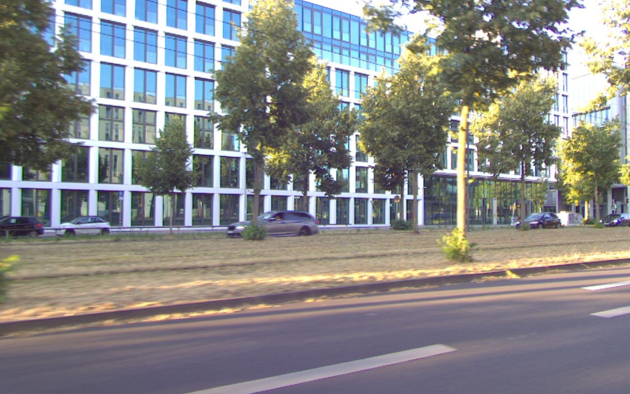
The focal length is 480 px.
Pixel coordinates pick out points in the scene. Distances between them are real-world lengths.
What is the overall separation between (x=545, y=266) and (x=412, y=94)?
61.3 ft

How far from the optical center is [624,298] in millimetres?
7946

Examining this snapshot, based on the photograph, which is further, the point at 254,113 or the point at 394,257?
the point at 254,113

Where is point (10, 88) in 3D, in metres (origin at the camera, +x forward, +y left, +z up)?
(14.76, 9.46, 3.24)

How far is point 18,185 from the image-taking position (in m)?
36.0

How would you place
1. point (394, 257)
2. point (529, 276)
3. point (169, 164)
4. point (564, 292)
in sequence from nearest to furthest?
point (564, 292), point (529, 276), point (394, 257), point (169, 164)

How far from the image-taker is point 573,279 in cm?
979

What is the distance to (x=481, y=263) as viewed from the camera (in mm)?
10708

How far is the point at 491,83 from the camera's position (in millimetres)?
11292

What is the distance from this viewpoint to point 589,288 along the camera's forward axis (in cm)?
868

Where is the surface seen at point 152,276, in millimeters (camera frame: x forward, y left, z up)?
(9057, 3084, -1442)

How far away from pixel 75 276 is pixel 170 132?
20.9m

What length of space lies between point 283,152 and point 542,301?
2971 centimetres

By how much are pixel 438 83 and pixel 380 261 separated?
3967mm

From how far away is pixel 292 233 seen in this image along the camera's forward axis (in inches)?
887

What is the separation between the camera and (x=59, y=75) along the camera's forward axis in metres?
15.6

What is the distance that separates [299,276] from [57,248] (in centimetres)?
1049

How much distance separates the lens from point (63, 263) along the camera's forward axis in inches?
445

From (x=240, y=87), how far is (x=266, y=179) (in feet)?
91.1

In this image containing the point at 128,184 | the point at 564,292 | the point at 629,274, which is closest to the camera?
the point at 564,292

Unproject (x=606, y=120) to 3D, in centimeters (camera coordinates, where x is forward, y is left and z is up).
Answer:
(3668, -2167, 549)

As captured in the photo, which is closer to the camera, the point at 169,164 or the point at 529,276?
the point at 529,276

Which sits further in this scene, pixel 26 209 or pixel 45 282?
pixel 26 209
